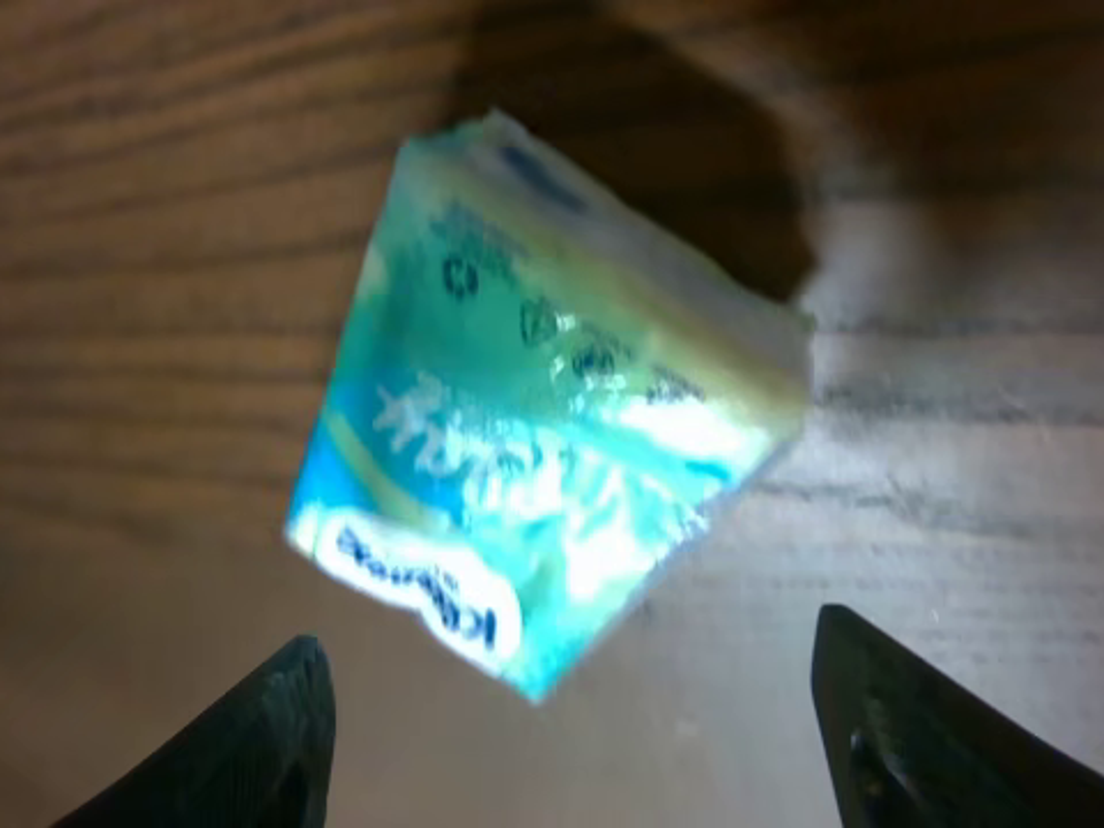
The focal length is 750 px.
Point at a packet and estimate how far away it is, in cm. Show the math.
Position in the image: (569, 382)
Opposite edges: (355, 302), (693, 533)
Apparent span = √((693 - 355)² + (533 - 302)²) = 409 px
Real span ≈ 4.8 cm
Depth = focal length · real span / apparent span = 750 · 4.8 / 409 = 8.8 cm
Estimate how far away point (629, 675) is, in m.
0.155
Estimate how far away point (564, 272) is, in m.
0.078
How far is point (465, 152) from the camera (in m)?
0.083
